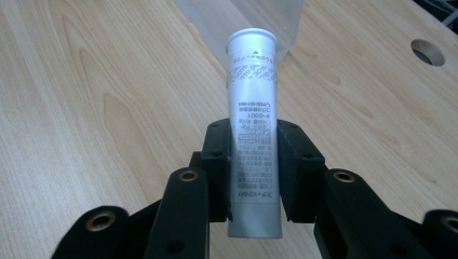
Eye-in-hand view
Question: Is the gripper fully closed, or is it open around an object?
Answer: Open around an object

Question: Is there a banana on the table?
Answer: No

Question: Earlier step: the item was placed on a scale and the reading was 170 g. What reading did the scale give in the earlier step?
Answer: 170 g

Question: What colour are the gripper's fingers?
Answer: Black

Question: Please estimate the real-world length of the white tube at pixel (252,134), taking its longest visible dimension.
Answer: Best guess, 9.3 cm.

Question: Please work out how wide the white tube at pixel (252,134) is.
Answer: About 1.9 cm.

